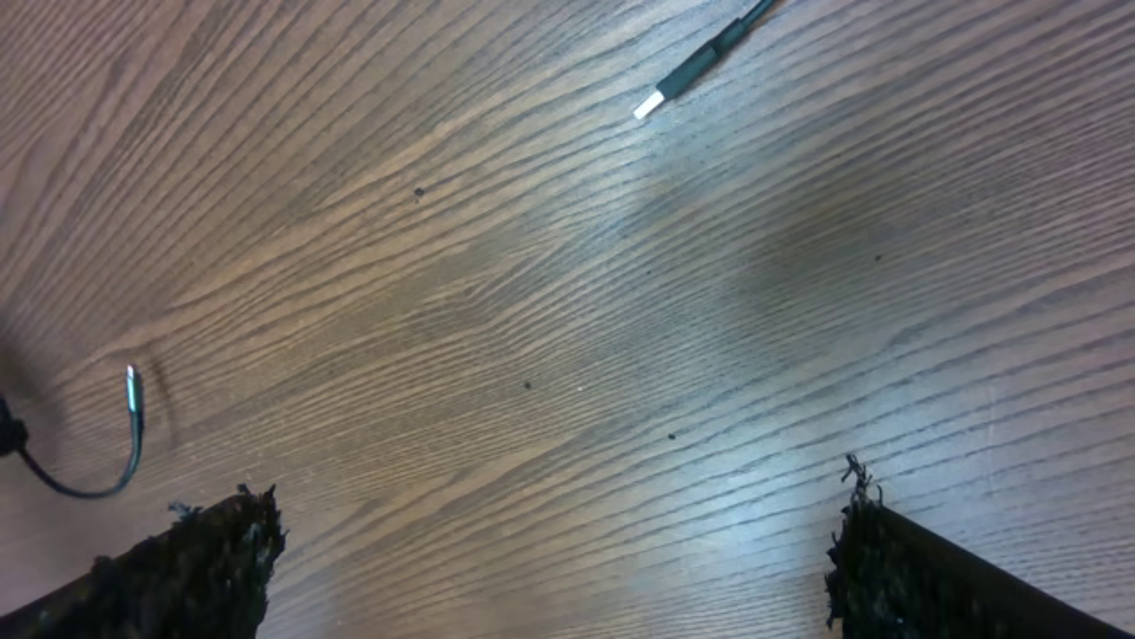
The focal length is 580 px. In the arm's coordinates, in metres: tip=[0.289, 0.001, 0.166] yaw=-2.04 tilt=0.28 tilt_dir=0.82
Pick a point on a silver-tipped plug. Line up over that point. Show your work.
Silver-tipped plug: pixel (683, 80)
Going straight down, the gripper lands at: (671, 265)
Error right in the image ≈ 0.000 m
Error up in the image ≈ 0.075 m
Image right, in the arm's axes = (cos(yaw), sin(yaw)) = (cos(-2.04), sin(-2.04)) = (-0.452, -0.892)
Image up, in the arm's axes = (-sin(yaw), cos(yaw)) = (0.892, -0.452)
Move = error right * image right + error up * image up = 0.000 * (-0.452, -0.892) + 0.075 * (0.892, -0.452) = (0.067, -0.034) m
Goal = tip + move = (0.289, 0.001) + (0.067, -0.034) = (0.356, -0.033) m
Length of the move = sqrt(0.067^2 + (-0.034)^2) = 0.075 m
Lined up before moving (within 0.02 m)? 0.075 >= 0.02, so no
